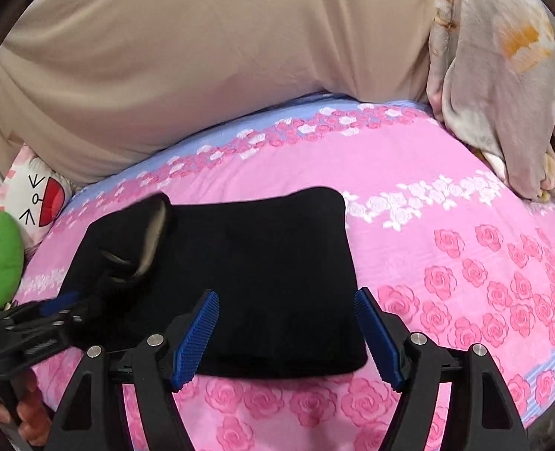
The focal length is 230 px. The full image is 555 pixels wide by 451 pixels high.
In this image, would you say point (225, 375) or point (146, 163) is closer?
point (225, 375)

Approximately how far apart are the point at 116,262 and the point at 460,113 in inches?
22.87

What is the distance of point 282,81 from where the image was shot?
1.438ft

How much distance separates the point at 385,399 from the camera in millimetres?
109

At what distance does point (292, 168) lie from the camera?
0.339 meters

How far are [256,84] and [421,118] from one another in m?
0.357

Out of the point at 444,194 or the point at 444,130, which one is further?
the point at 444,130

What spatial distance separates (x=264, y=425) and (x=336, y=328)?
90 mm

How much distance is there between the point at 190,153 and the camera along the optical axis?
0.512 m

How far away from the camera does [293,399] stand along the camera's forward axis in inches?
5.01

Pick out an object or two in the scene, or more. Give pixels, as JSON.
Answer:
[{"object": "crumpled floral blanket", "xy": [510, 96]}, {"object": "green pillow", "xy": [2, 260]}, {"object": "white cartoon pillow", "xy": [36, 200]}]

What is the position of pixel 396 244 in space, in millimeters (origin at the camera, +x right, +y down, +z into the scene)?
(114, 17, 202)

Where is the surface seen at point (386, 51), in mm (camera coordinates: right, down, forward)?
(226, -375, 346)

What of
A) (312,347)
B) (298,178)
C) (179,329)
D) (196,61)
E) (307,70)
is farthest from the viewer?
(307,70)

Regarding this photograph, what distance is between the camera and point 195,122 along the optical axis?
500mm

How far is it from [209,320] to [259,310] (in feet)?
0.250

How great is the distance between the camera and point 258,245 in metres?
0.214

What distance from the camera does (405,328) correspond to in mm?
74
